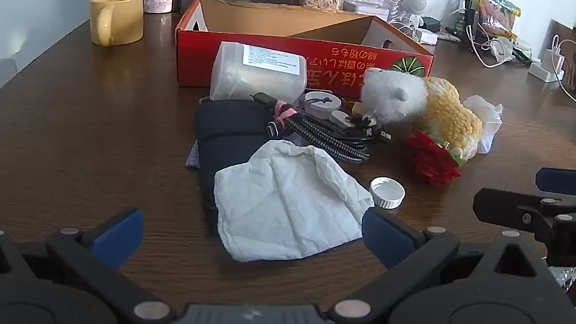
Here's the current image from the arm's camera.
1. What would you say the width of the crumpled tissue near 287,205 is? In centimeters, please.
7.8 centimeters
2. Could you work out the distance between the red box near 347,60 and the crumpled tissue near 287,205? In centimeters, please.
23.7 centimeters
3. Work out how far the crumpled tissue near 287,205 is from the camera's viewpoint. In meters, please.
0.211 meters
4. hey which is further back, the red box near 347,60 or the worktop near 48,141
the red box
